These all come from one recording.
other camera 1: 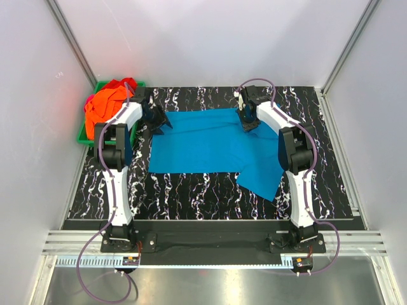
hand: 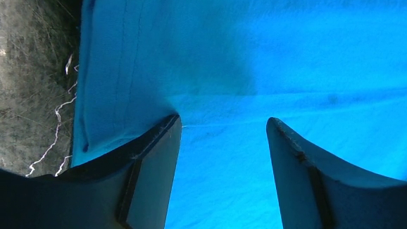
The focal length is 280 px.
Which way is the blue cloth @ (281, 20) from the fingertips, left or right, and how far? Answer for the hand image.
0.032 meters to the right, more or less.
